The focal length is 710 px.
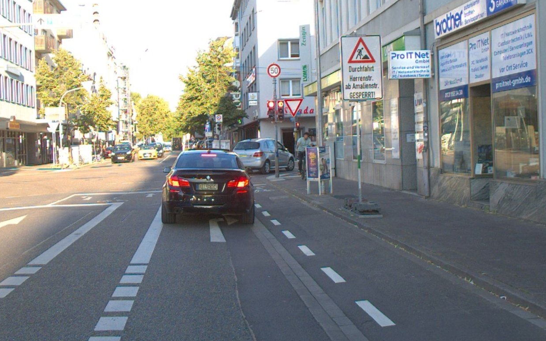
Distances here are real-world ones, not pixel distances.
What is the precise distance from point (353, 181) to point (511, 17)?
40.7 ft

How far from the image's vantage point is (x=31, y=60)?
62.9 metres

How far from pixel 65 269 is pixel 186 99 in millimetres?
53881

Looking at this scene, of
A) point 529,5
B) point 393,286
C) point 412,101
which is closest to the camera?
point 393,286

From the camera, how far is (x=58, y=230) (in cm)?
1334

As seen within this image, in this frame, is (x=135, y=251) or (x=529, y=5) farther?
(x=529, y=5)

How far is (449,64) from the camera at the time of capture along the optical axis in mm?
15517

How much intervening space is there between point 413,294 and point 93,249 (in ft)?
17.7

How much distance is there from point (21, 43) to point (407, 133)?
4791 centimetres

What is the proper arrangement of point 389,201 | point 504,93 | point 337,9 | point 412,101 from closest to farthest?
1. point 504,93
2. point 389,201
3. point 412,101
4. point 337,9

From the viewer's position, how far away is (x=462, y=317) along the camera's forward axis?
6.19 meters

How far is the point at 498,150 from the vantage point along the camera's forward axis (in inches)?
525

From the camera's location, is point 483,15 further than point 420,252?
Yes

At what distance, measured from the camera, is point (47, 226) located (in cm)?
1417

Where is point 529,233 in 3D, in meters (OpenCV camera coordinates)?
(3.73, 0.87, 10.58)

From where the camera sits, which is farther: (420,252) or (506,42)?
(506,42)

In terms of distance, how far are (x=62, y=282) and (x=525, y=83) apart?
817 centimetres

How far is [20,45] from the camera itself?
58672 mm

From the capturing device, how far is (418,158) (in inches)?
694

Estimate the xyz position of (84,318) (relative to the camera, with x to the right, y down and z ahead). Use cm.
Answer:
(-171, 128, 644)

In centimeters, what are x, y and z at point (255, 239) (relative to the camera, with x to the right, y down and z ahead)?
(-30, 112, 1216)

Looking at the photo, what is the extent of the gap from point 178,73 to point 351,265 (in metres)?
54.7

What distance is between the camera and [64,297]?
287 inches
